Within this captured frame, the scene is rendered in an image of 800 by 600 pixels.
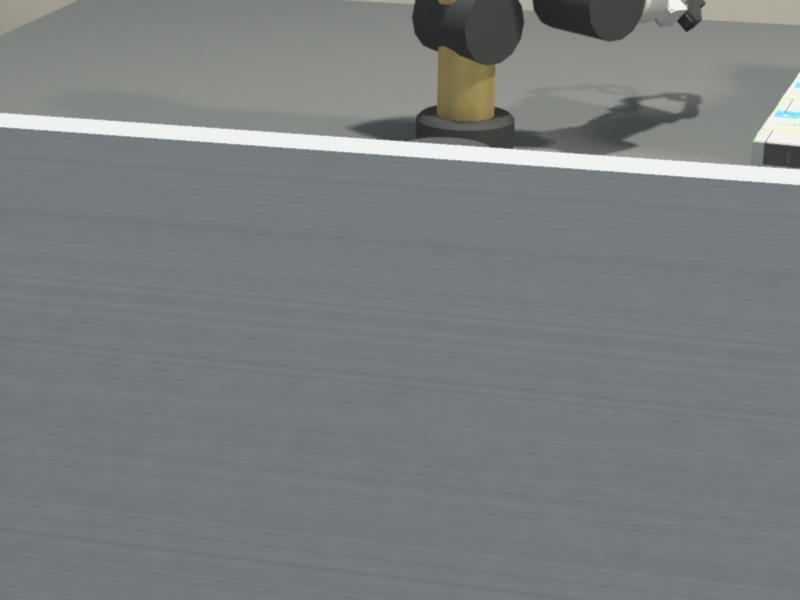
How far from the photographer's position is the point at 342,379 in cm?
69.5

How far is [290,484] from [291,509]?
11mm

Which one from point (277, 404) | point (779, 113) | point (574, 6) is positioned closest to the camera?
point (277, 404)

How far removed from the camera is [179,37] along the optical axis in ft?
7.203

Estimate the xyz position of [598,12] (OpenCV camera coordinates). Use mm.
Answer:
(181, -263, 1624)

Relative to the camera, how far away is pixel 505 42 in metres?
1.660

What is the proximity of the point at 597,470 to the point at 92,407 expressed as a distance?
20.7 centimetres

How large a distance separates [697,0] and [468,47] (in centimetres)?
32.0

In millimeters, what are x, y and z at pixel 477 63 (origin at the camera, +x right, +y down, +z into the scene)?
(73, -221, 1663)

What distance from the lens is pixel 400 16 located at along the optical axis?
2.339 m

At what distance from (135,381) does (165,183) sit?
0.281 feet

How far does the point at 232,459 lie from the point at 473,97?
99.9 centimetres

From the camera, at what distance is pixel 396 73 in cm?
202.3

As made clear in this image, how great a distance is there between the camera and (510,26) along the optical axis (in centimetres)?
165.8

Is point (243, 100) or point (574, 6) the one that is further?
point (243, 100)

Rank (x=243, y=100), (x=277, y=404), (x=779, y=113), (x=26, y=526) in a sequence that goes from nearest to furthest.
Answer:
1. (x=277, y=404)
2. (x=26, y=526)
3. (x=779, y=113)
4. (x=243, y=100)

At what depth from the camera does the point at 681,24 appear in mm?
1782

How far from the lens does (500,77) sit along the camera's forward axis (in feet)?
6.598

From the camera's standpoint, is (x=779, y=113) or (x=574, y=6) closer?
(x=779, y=113)

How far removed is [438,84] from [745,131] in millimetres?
333

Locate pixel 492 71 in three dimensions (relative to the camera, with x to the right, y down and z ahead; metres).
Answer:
(0.087, -0.216, 1.679)

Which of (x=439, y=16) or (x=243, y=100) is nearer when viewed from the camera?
(x=439, y=16)

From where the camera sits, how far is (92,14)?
2326 millimetres
